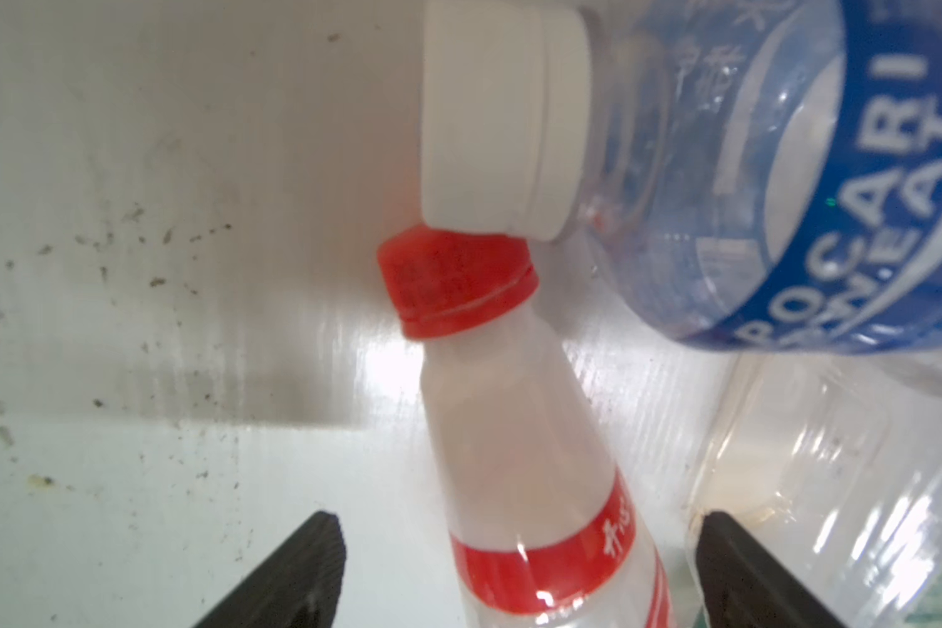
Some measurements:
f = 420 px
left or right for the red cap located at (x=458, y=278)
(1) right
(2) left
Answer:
(2) left
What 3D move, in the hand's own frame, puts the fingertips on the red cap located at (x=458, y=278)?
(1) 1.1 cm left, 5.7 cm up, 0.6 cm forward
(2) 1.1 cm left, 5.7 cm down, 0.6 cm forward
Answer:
(1) 1.1 cm left, 5.7 cm up, 0.6 cm forward
